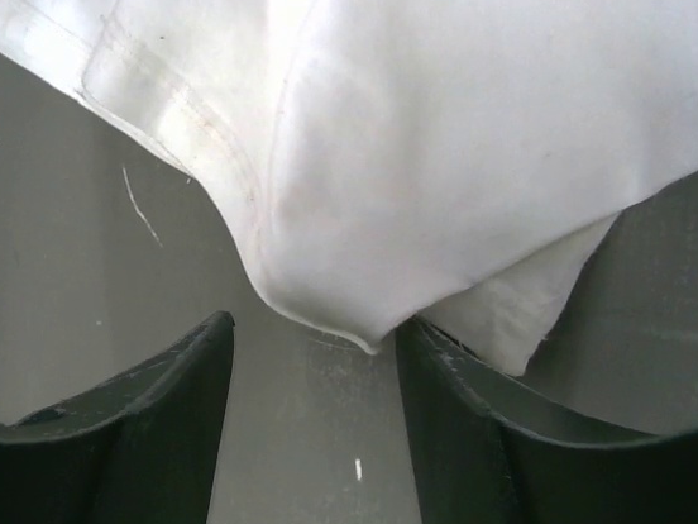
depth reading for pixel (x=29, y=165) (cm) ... 24.1
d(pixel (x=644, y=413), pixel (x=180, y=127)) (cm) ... 15.9
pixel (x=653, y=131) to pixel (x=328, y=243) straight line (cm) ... 8.2
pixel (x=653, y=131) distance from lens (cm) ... 11.2
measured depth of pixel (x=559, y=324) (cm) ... 13.1
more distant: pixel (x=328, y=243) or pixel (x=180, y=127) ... pixel (x=180, y=127)
